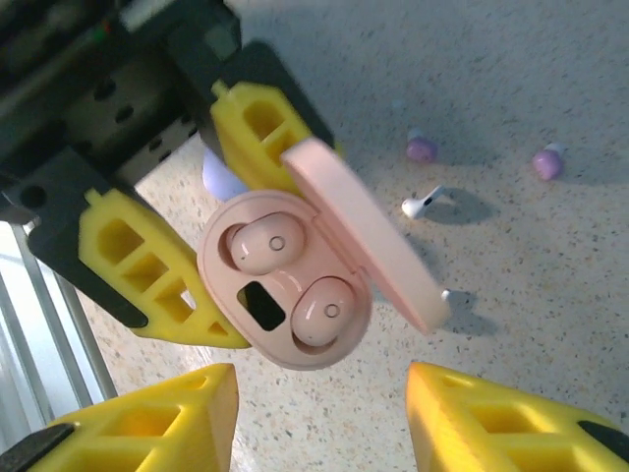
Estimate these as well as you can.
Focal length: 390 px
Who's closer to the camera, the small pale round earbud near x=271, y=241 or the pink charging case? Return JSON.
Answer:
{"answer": "pink charging case"}
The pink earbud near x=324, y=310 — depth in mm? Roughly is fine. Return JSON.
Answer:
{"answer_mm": 110}
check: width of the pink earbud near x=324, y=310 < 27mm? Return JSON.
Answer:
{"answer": true}
